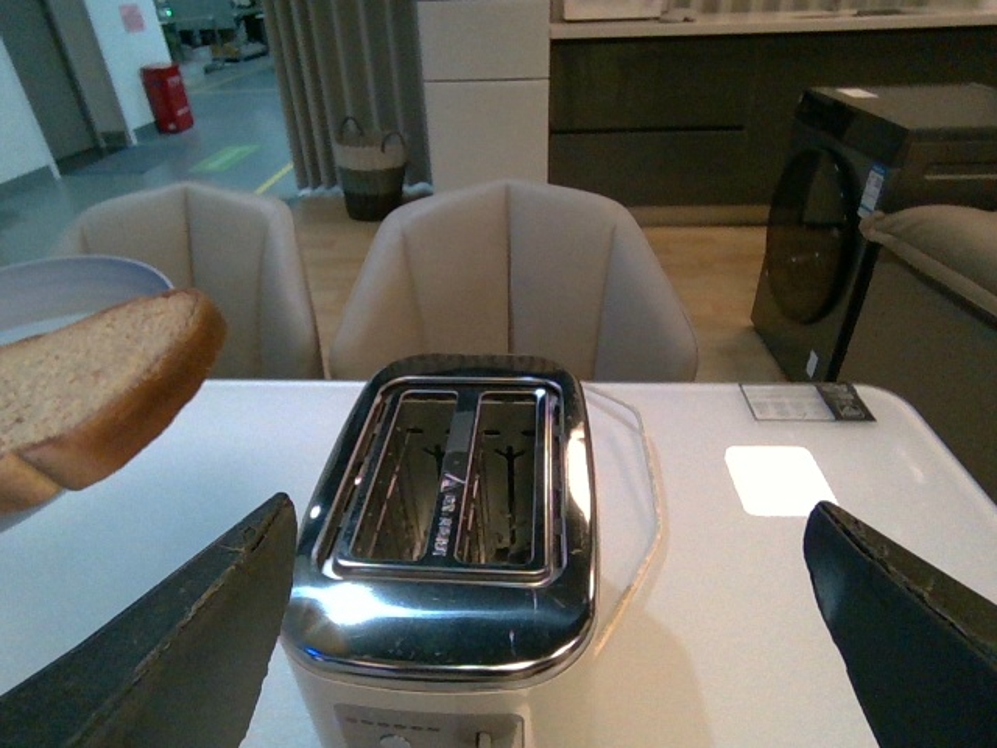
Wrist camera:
The approach-axis offset between the TCP and the toaster at pixel (452,513) is 6.8 inches.
To line up with the toaster at pixel (452,513), the gripper must shift left.
